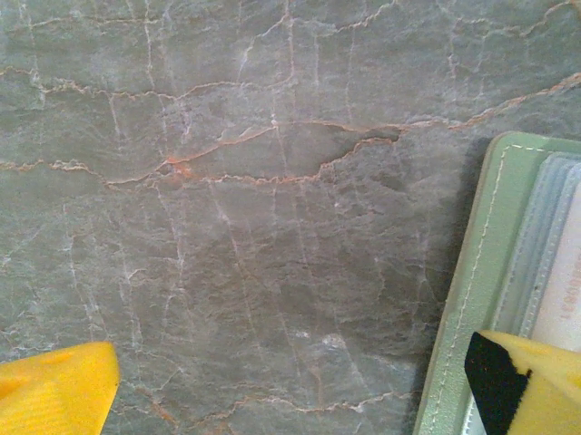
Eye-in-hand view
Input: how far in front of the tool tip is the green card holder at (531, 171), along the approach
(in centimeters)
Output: 1.6 cm.
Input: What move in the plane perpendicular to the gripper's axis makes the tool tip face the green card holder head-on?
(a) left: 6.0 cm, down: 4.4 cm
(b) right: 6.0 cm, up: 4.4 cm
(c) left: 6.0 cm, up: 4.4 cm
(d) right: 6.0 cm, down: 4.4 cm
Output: (b) right: 6.0 cm, up: 4.4 cm
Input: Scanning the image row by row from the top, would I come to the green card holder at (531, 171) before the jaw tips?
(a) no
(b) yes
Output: (b) yes
